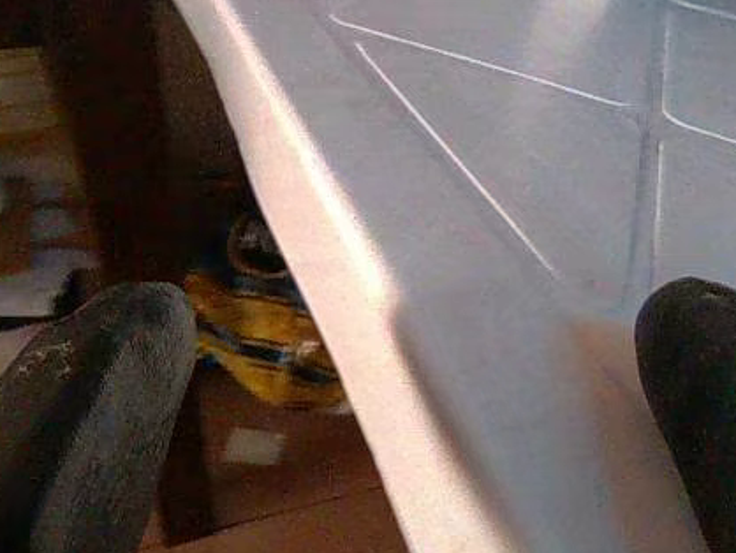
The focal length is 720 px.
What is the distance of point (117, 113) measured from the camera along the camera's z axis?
431mm

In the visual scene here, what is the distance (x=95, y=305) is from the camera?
0.086 meters

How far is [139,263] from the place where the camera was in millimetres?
512

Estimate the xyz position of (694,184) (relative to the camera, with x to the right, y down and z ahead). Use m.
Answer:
(0.077, -0.022, 0.165)

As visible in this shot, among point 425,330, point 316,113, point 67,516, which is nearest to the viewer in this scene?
point 67,516

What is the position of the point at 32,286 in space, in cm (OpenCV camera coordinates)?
(-36.8, 1.1, 78.3)

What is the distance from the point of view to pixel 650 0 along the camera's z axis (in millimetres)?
264

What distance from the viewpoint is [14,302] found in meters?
0.779

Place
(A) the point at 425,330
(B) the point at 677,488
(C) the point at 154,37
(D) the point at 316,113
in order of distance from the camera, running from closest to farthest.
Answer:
1. (B) the point at 677,488
2. (A) the point at 425,330
3. (D) the point at 316,113
4. (C) the point at 154,37

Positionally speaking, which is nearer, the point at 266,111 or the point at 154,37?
the point at 266,111

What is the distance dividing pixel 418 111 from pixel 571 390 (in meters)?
0.100

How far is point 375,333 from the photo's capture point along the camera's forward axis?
121 millimetres

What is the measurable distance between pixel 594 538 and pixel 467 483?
0.017m

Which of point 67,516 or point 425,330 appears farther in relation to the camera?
point 425,330

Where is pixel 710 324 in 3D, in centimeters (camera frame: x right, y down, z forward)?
(4.1, 0.6, 8.5)

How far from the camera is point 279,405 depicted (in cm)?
84.1

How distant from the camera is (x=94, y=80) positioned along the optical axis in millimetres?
415

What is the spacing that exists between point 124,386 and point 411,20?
0.616ft

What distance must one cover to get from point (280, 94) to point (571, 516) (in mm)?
132

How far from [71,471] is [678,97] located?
0.637ft

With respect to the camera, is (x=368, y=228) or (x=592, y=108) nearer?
(x=368, y=228)

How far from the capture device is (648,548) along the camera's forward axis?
0.085 m

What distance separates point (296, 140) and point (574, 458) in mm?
102
